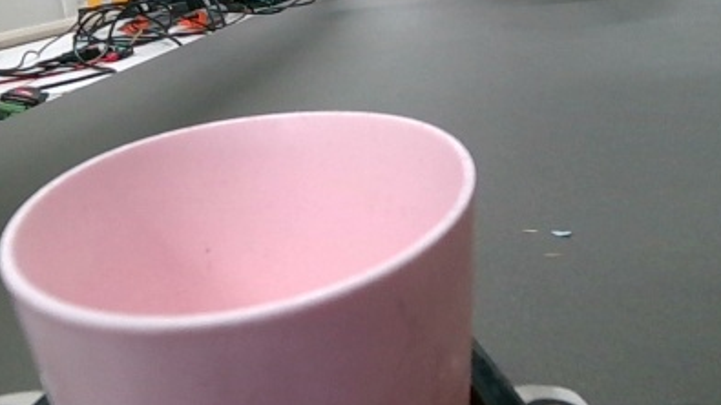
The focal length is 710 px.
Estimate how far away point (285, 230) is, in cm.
13.2
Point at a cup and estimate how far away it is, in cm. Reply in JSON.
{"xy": [241, 290], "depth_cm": 13.4}
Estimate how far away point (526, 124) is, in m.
0.411
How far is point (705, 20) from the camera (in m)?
0.674
